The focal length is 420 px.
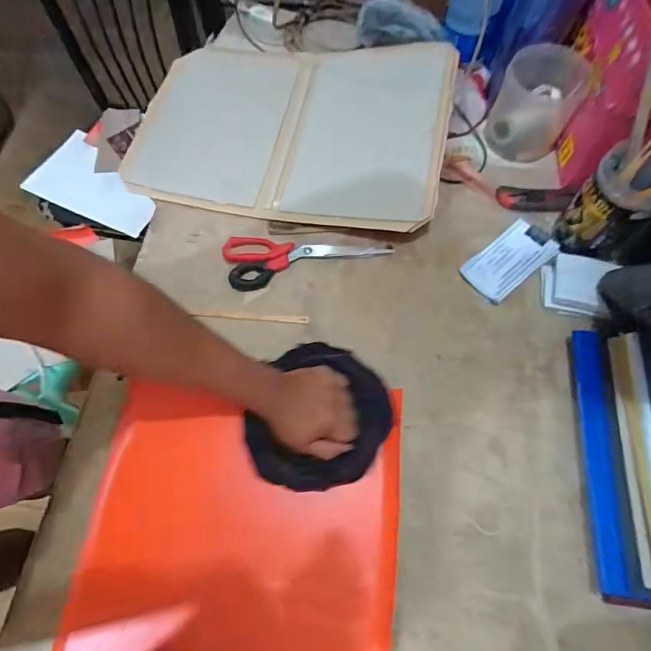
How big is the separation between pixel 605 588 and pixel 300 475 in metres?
0.33

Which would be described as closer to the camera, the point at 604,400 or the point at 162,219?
the point at 604,400

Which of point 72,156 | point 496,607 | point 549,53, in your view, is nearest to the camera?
point 496,607

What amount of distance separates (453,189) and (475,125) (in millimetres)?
147

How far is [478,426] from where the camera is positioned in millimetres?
504

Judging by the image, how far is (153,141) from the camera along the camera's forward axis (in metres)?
0.80

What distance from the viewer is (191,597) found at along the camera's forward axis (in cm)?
44.0

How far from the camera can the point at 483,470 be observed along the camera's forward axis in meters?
0.48

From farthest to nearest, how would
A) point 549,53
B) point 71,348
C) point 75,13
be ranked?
point 75,13 → point 549,53 → point 71,348

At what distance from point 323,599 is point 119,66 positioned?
1373mm

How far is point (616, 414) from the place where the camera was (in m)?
0.48

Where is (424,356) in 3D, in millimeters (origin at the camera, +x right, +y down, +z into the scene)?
(129, 40, 538)

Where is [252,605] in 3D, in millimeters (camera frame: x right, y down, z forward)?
(-77, 294, 438)

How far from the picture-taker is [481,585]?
17.23 inches

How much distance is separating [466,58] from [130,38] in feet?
2.93

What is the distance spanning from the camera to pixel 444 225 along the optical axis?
0.60 metres

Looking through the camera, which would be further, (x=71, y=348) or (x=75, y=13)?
(x=75, y=13)

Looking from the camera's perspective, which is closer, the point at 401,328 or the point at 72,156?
the point at 401,328

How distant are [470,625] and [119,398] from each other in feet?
1.56

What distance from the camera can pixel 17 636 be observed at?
43.0cm

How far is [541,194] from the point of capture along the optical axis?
605 millimetres

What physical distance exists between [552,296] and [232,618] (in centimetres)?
53.4

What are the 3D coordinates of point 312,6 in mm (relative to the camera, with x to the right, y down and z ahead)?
(-25, -608, 792)
